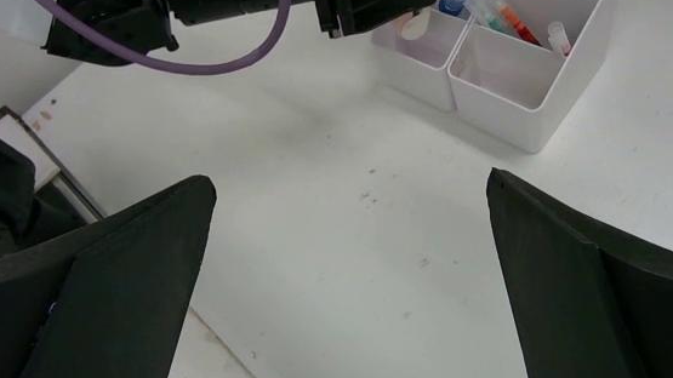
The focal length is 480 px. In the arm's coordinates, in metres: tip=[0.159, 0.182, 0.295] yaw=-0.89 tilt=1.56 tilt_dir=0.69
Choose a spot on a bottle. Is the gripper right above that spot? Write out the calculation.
Bottle: at (451, 5)
Going straight down, the gripper lands at: (462, 370)
Error right in the picture ≈ 0.040 m, ignoring height (the point only appears left of the landing spot because of the viewpoint)
Error up in the picture ≈ 0.279 m
Picture right, in the arm's axes = (cos(yaw), sin(yaw)) = (cos(-0.89), sin(-0.89)) = (0.629, -0.777)
Picture up, in the arm's axes = (-sin(yaw), cos(yaw)) = (0.777, 0.629)
Move = error right × picture right + error up × picture up = 0.040 × (0.629, -0.777) + 0.279 × (0.777, 0.629) = (0.242, 0.144) m
Target = tip + move = (0.159, 0.182) + (0.242, 0.144) = (0.401, 0.326) m
Distance to move = √(0.242² + 0.144²) = 0.282 m
Lined up (within 0.02 m)? 0.282 ≥ 0.02, so no
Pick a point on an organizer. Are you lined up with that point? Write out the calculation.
Organizer: at (507, 86)
Going straight down, the gripper lands at: (462, 370)
Error right in the picture ≈ 0.078 m
Error up in the picture ≈ 0.241 m
Picture right, in the arm's axes = (cos(yaw), sin(yaw)) = (cos(-0.89), sin(-0.89)) = (0.629, -0.777)
Picture up, in the arm's axes = (-sin(yaw), cos(yaw)) = (0.777, 0.629)
Move = error right × picture right + error up × picture up = 0.078 × (0.629, -0.777) + 0.241 × (0.777, 0.629) = (0.236, 0.091) m
Target = tip + move = (0.159, 0.182) + (0.236, 0.091) = (0.395, 0.273) m
Distance to move = √(0.236² + 0.091²) = 0.253 m
Lined up (within 0.02 m)? 0.253 ≥ 0.02, so no
